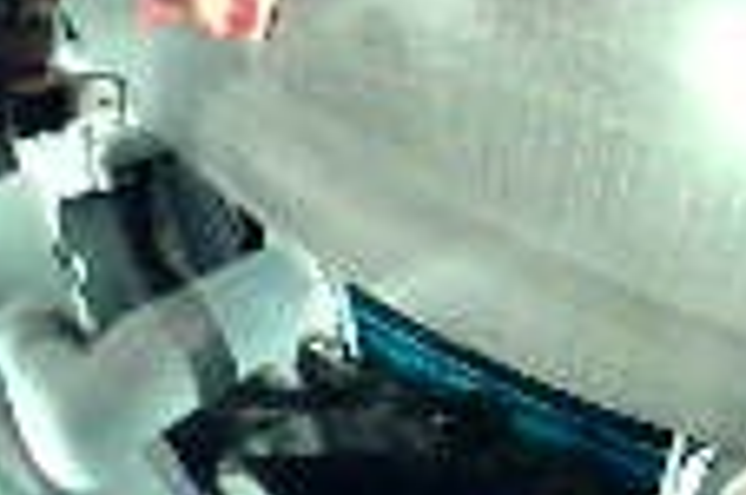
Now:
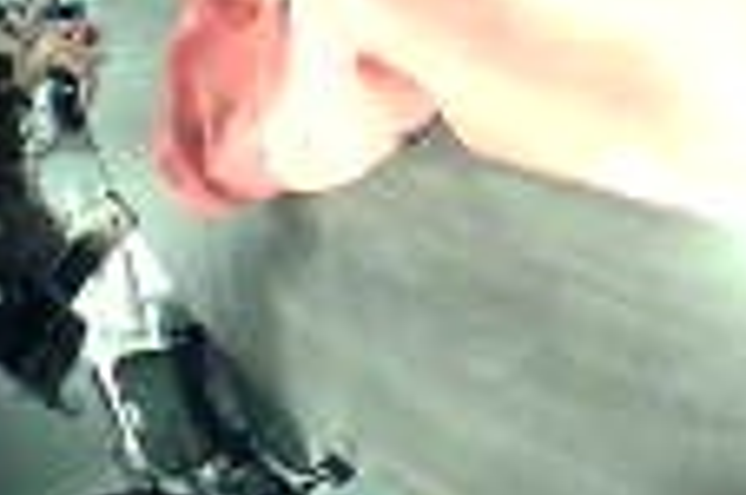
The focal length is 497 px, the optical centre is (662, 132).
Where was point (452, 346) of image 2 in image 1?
out of view
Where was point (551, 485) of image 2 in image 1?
[463, 135]
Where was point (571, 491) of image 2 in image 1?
[491, 139]
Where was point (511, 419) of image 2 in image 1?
[416, 20]
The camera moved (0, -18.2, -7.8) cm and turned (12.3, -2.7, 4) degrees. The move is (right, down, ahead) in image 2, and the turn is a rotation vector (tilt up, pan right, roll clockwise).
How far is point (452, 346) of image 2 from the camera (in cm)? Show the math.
Same point in image 1: out of view, so can't triangulate
Depth ≈ 29.8 cm
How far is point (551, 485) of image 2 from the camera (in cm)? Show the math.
Same point in image 1: (463, 135)
Lens distortion: too large to triangulate
Depth ≈ 28.0 cm
